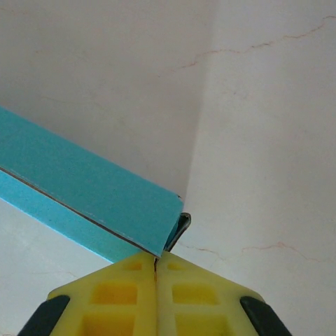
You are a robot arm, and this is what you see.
Input: Operator question: how far should I jog the arm left/right and up/down to center on the box at [55, 189]?
[a] right by 3.2 centimetres and up by 2.6 centimetres [b] left by 3.2 centimetres and up by 2.6 centimetres [c] left by 3.2 centimetres and down by 2.6 centimetres [d] right by 3.2 centimetres and down by 2.6 centimetres
Output: b
Input: How far in front of the tool tip does the box at [55, 189] sit along the tool axis, ignoring sideways offset (cm)?
Output: 0.6 centimetres.
